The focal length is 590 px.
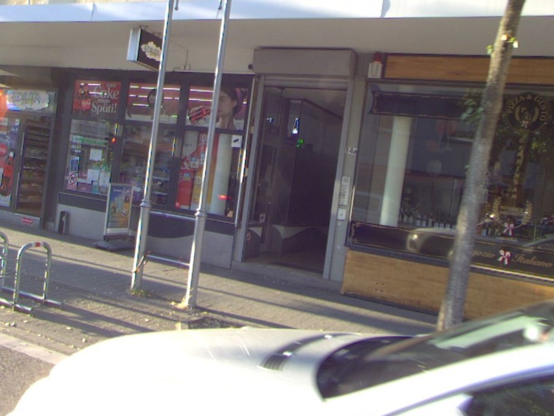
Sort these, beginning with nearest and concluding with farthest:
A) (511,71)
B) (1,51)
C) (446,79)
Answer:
(511,71)
(446,79)
(1,51)

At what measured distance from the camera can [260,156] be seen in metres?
11.0

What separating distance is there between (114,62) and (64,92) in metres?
1.36

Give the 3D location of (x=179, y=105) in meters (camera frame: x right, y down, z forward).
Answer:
(-1.78, -1.80, 10.57)

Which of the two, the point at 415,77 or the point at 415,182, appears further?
the point at 415,182

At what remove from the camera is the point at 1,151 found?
41.0ft

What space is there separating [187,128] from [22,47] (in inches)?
181

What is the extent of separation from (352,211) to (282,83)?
236 cm

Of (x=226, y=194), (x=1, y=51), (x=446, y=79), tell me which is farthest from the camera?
(x=1, y=51)

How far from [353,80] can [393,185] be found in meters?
1.71

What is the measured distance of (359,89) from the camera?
9.32 meters

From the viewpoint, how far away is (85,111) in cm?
1152

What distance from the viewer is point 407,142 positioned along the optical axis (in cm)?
911

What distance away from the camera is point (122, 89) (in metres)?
11.1

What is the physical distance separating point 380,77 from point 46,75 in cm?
671

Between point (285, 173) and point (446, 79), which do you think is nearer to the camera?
point (446, 79)

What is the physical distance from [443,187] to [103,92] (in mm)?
7449

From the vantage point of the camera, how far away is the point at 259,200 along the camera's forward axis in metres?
11.3

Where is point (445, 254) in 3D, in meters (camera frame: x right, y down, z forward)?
(2.42, 0.64, 8.68)

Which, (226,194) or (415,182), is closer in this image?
(226,194)

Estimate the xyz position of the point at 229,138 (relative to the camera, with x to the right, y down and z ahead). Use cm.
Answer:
(-84, -119, 1032)

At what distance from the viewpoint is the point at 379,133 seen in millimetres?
10545

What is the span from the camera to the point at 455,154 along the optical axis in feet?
42.5
